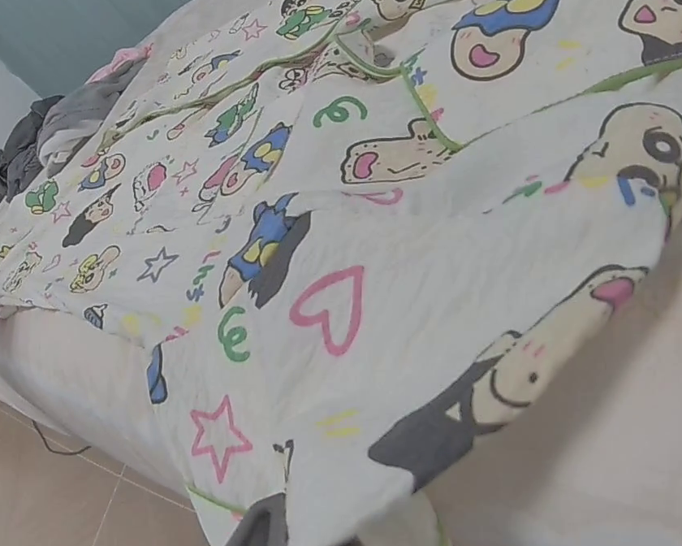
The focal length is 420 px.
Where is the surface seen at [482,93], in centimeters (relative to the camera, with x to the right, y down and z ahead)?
(5.2, -6.3, 14.3)

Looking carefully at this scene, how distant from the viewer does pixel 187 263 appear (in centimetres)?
18.1

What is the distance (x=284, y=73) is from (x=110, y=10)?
215.0 centimetres

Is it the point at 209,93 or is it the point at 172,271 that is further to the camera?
the point at 209,93

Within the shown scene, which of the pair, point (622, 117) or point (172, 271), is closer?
point (622, 117)

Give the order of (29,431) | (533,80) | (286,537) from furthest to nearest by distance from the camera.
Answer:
(29,431) > (533,80) > (286,537)

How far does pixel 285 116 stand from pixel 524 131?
15.3 centimetres

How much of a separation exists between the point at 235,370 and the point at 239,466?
2.9cm

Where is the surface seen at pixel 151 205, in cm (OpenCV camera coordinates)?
(-12.4, -4.5, 25.7)

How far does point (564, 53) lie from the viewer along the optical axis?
0.127 meters

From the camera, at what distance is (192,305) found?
0.158 meters

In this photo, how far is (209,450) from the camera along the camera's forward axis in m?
0.125

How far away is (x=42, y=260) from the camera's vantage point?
1.029 ft

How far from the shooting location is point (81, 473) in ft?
2.530

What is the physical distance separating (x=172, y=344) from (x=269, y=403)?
6.1 cm

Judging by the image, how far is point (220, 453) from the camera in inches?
4.72

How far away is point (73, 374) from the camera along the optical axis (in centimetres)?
21.1

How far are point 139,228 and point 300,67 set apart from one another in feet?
0.502

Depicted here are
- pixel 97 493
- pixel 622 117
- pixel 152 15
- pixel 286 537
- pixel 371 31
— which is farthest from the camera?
pixel 152 15

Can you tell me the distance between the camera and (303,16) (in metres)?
0.343

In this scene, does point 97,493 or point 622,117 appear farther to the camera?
point 97,493

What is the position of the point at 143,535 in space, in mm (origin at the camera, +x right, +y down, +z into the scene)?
(-333, 460, 607)
